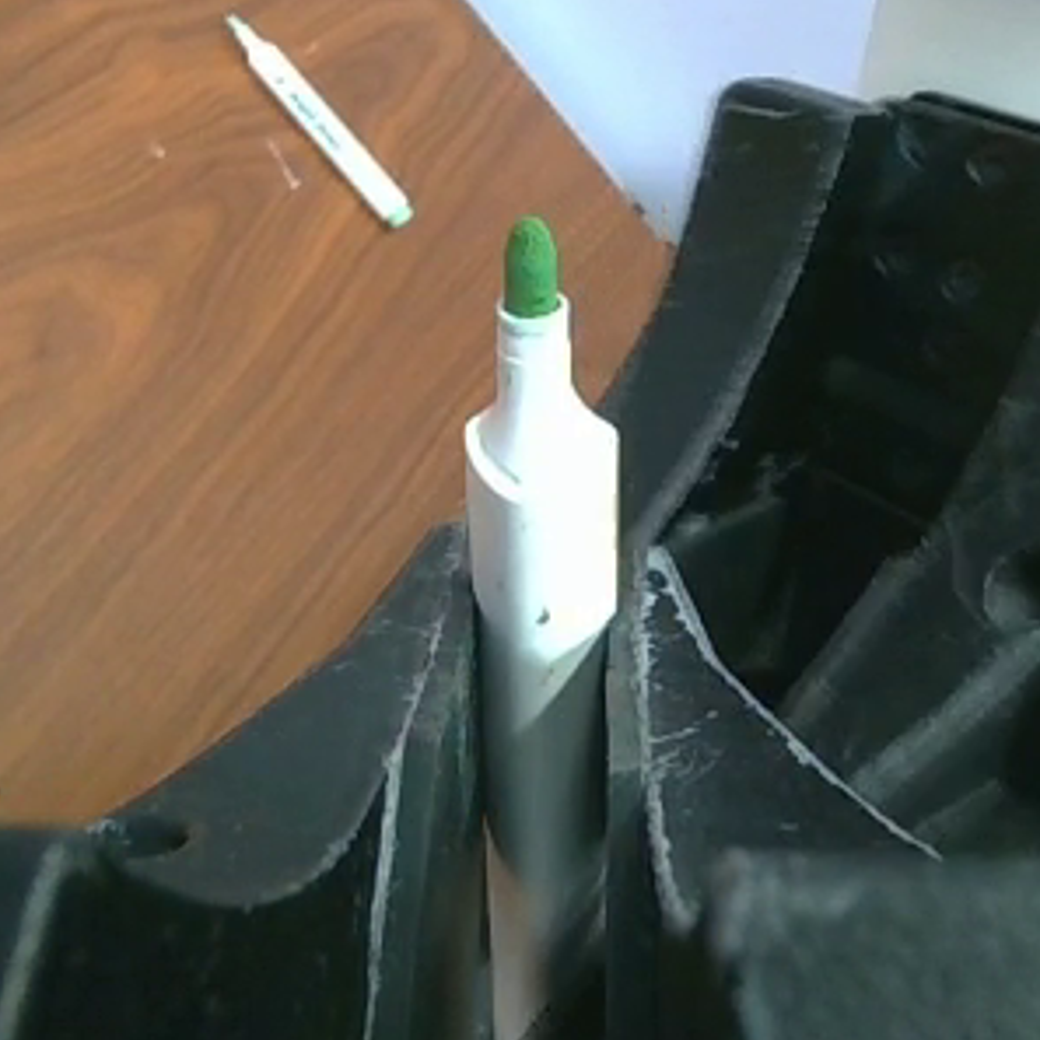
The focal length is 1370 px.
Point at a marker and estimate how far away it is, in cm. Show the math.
Position in the image: (267, 61)
Edge pixels: (228, 16), (406, 223)
Span in pixels = sqrt((406 - 228)^2 + (223 - 16)^2) = 273 px
Actual span ≈ 11.5 cm
Distance from the camera = focal length * actual span / span in pixels = 1370 * 11.5 / 273 = 57.7 cm
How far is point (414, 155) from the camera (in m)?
0.64
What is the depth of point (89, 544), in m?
0.40
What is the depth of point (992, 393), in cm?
16.8
